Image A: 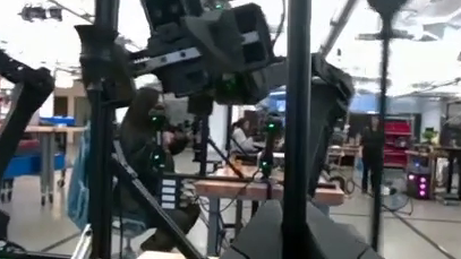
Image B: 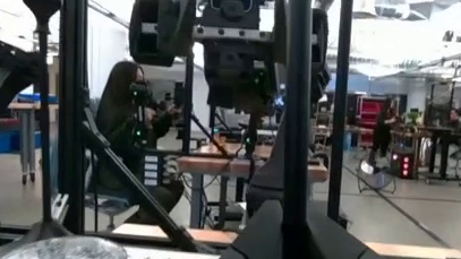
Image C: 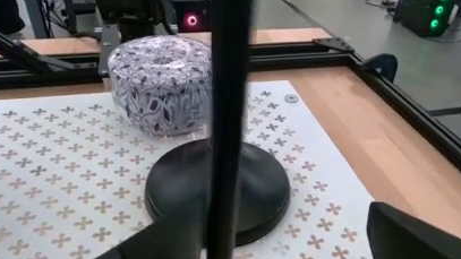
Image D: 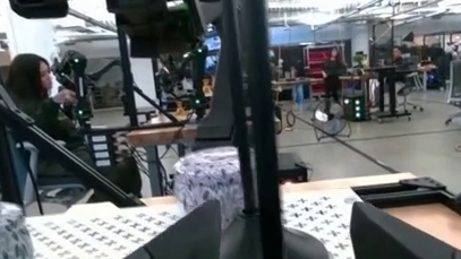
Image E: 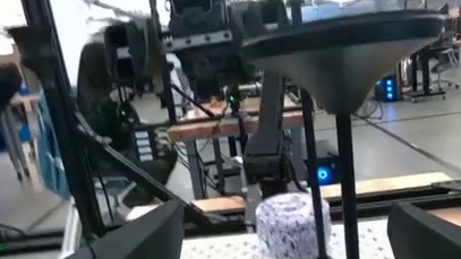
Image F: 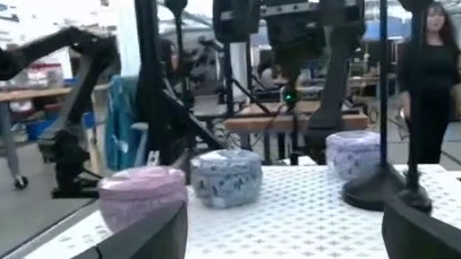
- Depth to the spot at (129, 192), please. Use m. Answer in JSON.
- {"estimate_m": 0.24}
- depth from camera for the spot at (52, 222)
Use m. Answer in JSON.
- {"estimate_m": 2.97}
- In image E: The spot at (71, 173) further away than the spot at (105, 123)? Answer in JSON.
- {"estimate": false}
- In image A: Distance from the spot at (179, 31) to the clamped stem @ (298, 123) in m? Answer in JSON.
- {"estimate_m": 0.32}
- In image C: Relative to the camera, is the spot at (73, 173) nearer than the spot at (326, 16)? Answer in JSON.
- {"estimate": true}
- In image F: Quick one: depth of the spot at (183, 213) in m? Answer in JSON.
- {"estimate_m": 0.10}
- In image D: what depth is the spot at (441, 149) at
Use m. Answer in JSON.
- {"estimate_m": 3.98}
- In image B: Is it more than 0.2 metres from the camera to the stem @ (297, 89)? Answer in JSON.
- {"estimate": false}
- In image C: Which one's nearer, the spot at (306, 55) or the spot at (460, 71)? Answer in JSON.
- {"estimate": "spot at (306, 55)"}
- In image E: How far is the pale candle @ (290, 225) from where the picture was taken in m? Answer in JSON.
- {"estimate_m": 0.27}
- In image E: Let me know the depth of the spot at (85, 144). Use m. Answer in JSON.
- {"estimate_m": 0.69}
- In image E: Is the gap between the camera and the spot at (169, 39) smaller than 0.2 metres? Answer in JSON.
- {"estimate": false}
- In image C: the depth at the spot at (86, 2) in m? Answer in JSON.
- {"estimate_m": 2.86}
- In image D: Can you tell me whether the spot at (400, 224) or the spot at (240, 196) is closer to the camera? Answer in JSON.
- {"estimate": "spot at (400, 224)"}
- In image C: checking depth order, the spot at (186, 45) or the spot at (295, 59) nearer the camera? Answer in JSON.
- {"estimate": "spot at (186, 45)"}
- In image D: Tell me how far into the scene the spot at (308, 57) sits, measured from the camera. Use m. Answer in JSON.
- {"estimate_m": 5.43}
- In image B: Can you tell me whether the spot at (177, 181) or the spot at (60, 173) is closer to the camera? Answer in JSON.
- {"estimate": "spot at (60, 173)"}
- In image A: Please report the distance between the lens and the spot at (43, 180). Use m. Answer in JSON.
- {"estimate_m": 4.60}
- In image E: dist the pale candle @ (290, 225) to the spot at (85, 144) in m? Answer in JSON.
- {"estimate_m": 0.52}
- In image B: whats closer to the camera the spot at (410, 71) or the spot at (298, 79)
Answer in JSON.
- {"estimate": "spot at (298, 79)"}
